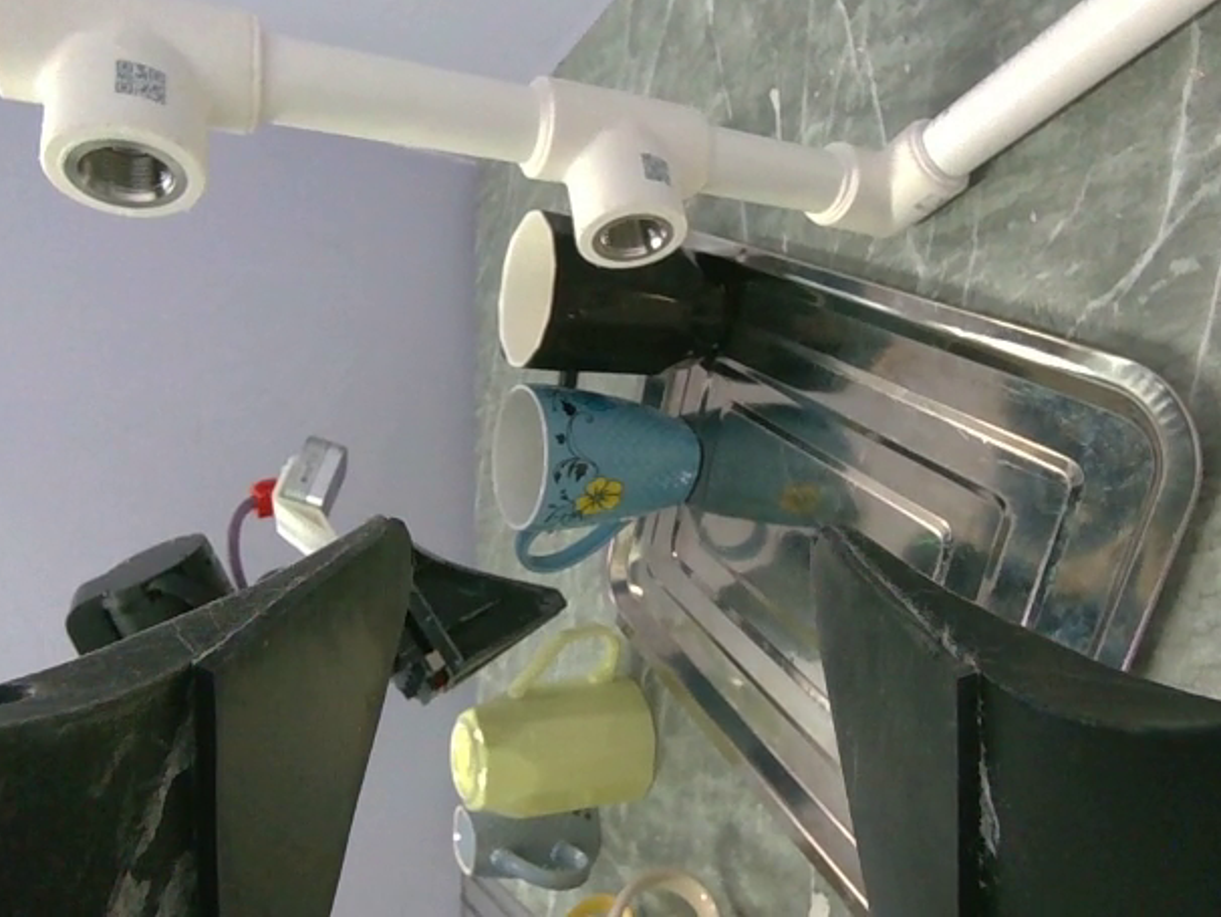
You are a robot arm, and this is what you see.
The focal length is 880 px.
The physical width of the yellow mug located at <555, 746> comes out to 122 millimetres.
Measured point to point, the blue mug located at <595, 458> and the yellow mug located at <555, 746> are 182 millimetres apart.
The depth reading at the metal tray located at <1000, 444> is 334 millimetres.
